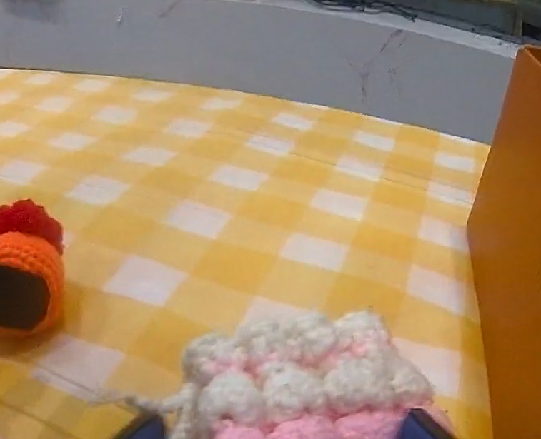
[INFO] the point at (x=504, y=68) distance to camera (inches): 54
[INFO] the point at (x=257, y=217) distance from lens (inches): 11
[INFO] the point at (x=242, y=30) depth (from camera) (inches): 61
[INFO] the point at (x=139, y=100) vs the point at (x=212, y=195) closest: point at (x=212, y=195)
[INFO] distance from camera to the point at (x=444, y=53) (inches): 55
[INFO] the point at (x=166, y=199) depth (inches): 11
